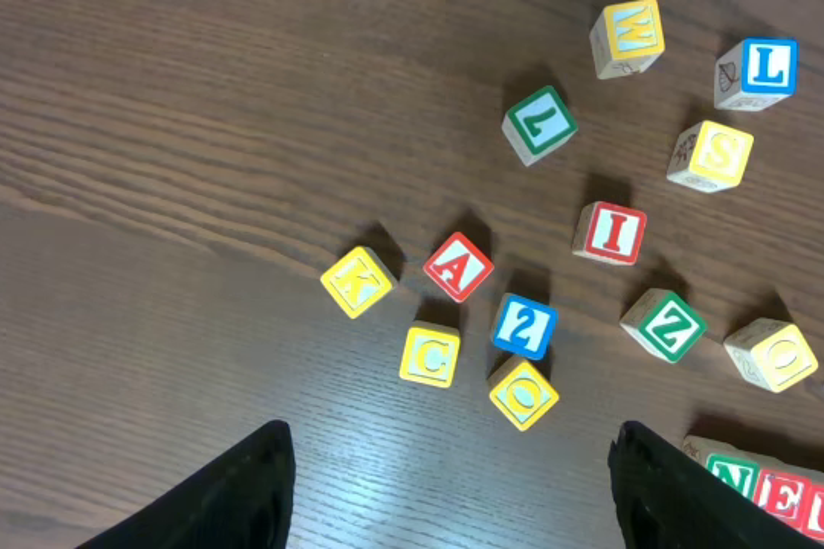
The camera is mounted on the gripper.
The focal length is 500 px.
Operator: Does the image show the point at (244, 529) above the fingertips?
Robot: no
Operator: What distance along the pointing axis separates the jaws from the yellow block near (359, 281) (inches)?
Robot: 6.9 inches
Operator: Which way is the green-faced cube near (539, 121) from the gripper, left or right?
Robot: right
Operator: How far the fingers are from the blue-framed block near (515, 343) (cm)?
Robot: 18.5 centimetres
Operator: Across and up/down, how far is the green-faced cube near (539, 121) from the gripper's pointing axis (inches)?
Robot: right: 2.0 inches, up: 1.1 inches
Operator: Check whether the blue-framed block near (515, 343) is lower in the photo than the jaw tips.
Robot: no
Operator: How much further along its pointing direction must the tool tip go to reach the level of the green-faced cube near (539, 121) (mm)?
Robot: 213 millimetres
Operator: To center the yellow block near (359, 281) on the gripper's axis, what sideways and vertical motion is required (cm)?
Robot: left: 4.9 centimetres, down: 5.2 centimetres
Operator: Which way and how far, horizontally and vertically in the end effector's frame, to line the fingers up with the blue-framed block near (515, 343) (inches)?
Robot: right: 1.5 inches, down: 3.3 inches
